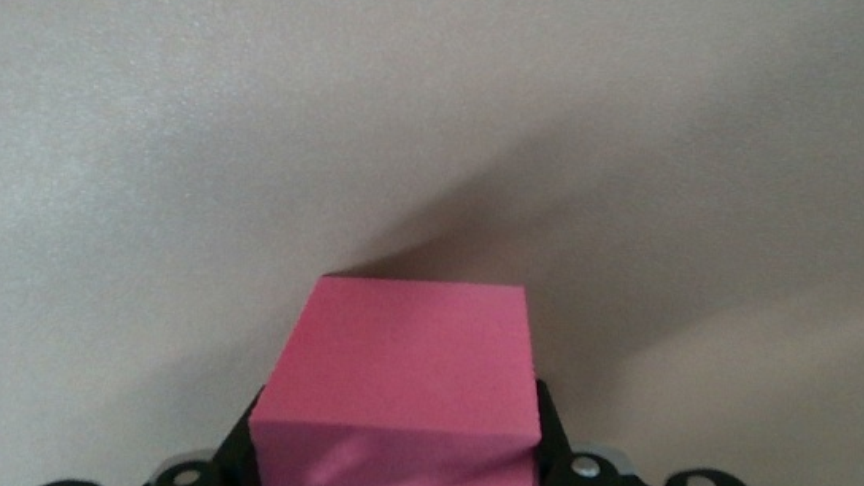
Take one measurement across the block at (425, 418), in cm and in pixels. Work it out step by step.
Physical size ≈ 5.4 cm
Endpoints: (251, 418), (537, 418)
Size in pixels = 537 − 251 = 286 px
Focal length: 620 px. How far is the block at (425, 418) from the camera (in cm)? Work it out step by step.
Depth = focal length × physical size / size in pixels = 620 × 5.4 / 286 = 11.7 cm
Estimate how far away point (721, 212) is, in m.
0.162
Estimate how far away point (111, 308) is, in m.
0.183
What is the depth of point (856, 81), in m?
0.149
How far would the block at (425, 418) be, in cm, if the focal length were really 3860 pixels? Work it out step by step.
Depth = focal length × physical size / size in pixels = 3860 × 5.4 / 286 = 72.9 cm
